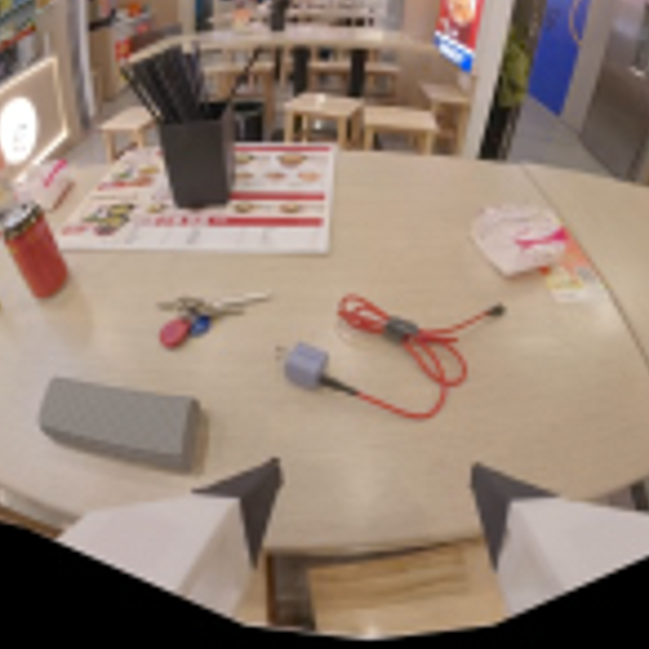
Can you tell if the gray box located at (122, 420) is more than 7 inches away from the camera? yes
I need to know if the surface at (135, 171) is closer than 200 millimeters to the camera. no
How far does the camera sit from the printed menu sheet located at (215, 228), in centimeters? about 47.0 centimeters
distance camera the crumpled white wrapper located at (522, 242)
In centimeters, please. about 40.1 centimeters
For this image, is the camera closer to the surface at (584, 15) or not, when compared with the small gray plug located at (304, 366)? no
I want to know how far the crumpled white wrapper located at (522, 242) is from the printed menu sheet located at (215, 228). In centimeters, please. about 37.5 centimeters
